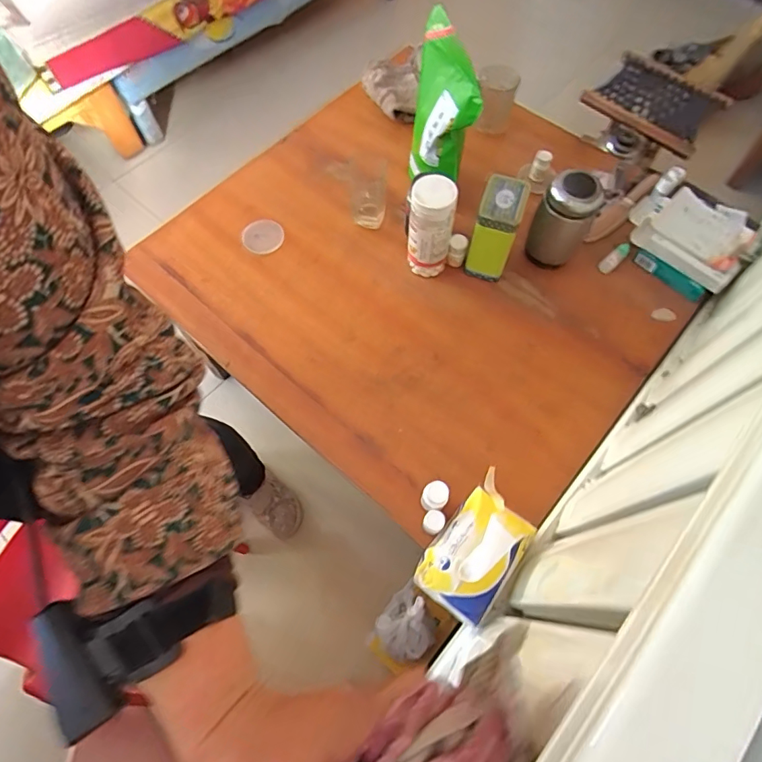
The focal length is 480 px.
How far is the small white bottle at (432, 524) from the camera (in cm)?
63.5
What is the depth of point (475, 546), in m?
0.56
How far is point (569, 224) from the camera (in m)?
0.72
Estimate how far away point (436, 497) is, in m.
0.63
